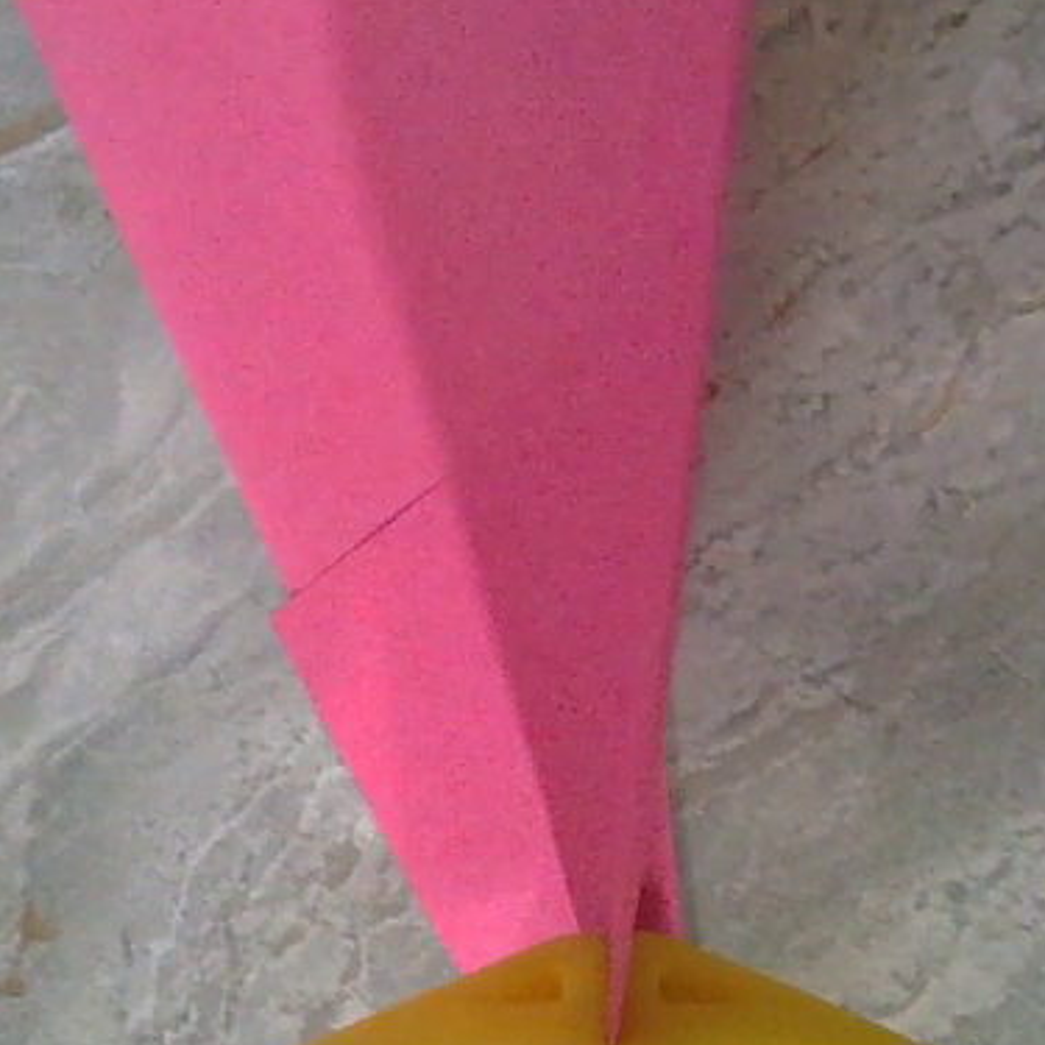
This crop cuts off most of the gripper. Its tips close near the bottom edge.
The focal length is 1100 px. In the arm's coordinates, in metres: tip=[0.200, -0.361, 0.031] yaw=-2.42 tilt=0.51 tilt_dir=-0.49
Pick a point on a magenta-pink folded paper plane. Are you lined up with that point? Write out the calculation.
Magenta-pink folded paper plane: pixel (497, 338)
Going straight down, the gripper lands at: (633, 954)
Offset right in the picture ≈ -0.013 m
Offset up in the picture ≈ 0.059 m
Picture right, in the arm's axes = (cos(yaw), sin(yaw)) = (cos(-2.42), sin(-2.42)) = (-0.751, -0.661)
Picture up, in the arm's axes = (-sin(yaw), cos(yaw)) = (0.661, -0.751)
Move = offset right × picture right + offset up × picture up = -0.013 × (-0.751, -0.661) + 0.059 × (0.661, -0.751) = (0.049, -0.036) m
Target = tip + move = (0.200, -0.361) + (0.049, -0.036) = (0.249, -0.397) m
Length of the move = √(0.049² + (-0.036)²) = 0.061 m
Lined up (within 0.02 m)? 0.061 ≥ 0.02, so no
